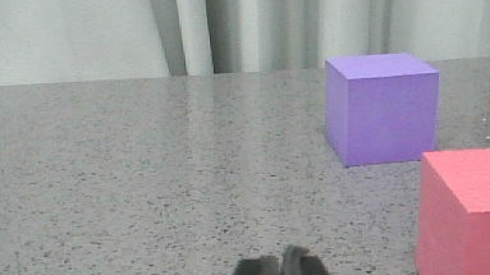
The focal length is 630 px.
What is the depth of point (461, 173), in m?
0.253
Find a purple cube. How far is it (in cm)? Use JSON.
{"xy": [383, 95], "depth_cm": 39.6}
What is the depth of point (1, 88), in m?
0.619
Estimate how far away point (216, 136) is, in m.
0.473
